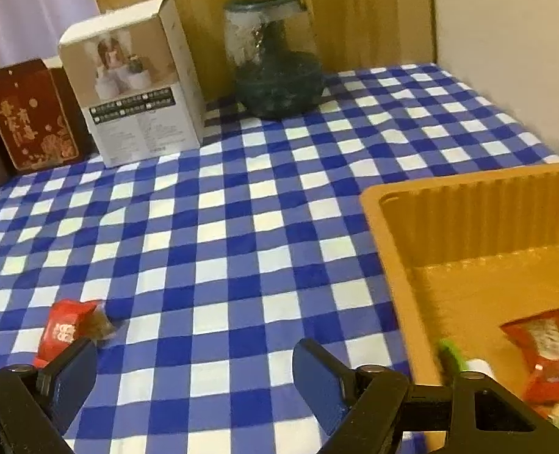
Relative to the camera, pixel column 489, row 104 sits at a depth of 57.1 centimetres.
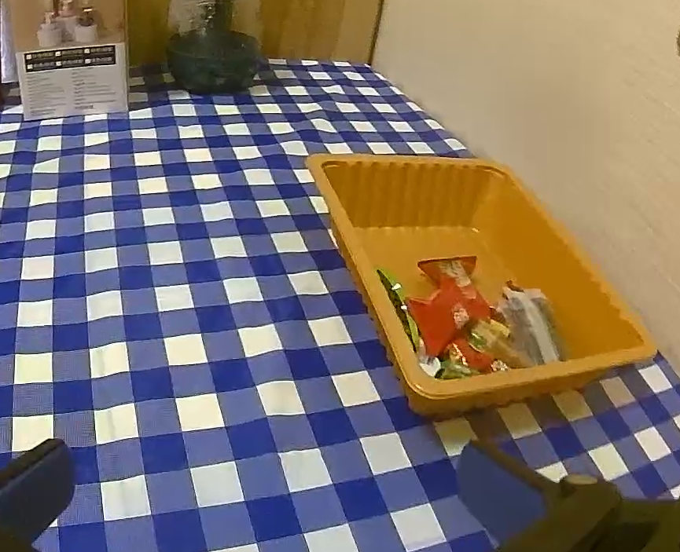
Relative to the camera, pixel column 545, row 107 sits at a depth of 61.6 centimetres.
